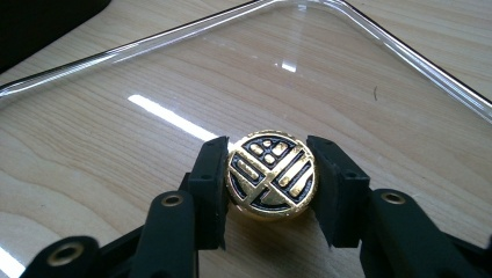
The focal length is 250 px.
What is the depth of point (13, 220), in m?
0.11
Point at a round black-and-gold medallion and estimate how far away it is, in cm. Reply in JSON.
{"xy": [270, 176], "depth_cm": 7.2}
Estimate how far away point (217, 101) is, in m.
0.14
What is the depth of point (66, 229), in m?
0.10
